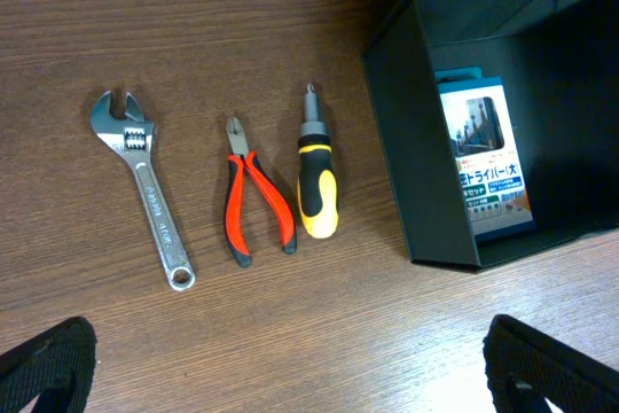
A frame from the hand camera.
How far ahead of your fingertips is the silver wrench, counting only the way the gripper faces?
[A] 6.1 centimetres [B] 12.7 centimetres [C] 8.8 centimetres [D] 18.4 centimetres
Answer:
D
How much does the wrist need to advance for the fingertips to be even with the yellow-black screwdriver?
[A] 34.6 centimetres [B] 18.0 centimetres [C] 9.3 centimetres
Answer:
B
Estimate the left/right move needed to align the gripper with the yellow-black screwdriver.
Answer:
Right 1.3 centimetres
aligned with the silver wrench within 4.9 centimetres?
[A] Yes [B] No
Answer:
B
